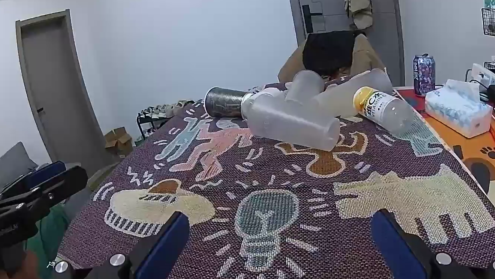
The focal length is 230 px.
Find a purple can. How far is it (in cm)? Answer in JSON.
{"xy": [425, 74], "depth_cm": 50.0}
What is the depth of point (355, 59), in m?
0.954
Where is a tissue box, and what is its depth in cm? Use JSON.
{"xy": [459, 109], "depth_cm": 33.3}
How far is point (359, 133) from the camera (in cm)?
41.2
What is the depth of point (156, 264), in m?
0.071
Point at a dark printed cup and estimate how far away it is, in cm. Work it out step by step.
Location: (225, 102)
Endpoints: (223, 117), (227, 89)
Apparent size = sqrt((227 - 223)**2 + (117 - 89)**2) = 28 px
Physical size ~ 7.6 cm
Distance = focal length * physical size / apparent size = 230 * 7.6 / 28 = 62.4 cm
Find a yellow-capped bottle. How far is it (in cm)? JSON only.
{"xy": [385, 109], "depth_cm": 37.2}
